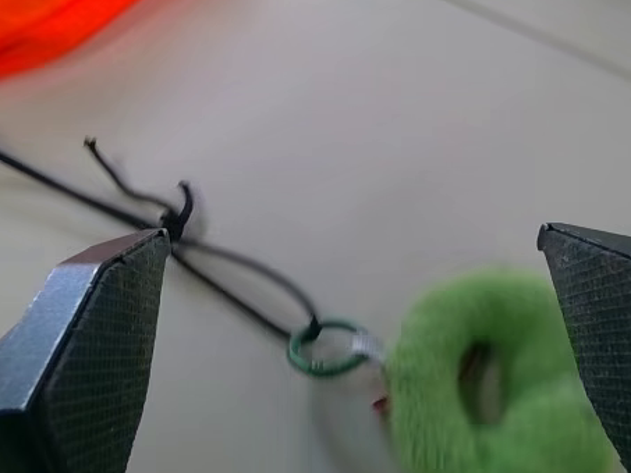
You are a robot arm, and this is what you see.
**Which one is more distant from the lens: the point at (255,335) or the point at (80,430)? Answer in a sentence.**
Between the point at (80,430) and the point at (255,335), the one that lies farther from the camera is the point at (255,335).

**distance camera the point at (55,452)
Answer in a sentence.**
The estimated depth of the point at (55,452) from the camera is 6.0 centimetres.

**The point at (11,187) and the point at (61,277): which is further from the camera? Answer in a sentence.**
Of the two, the point at (11,187) and the point at (61,277), the farther is the point at (11,187).

